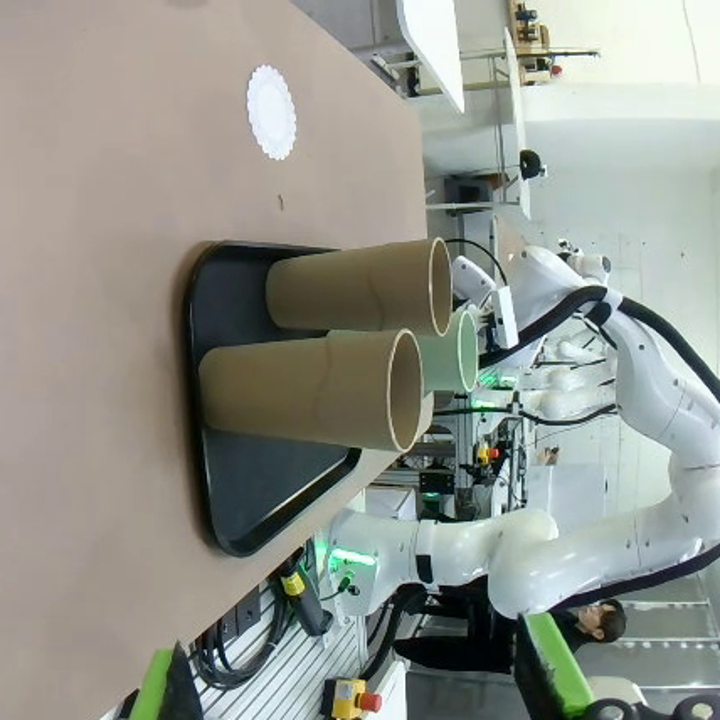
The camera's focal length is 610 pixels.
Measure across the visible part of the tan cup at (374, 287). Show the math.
True size ~ 16.3 cm
Edge pixels: (266, 287), (450, 287)
Apparent size = 450 - 266 = 184 px
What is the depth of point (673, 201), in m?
4.255
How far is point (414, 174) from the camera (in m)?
1.044
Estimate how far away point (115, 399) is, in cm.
36.4
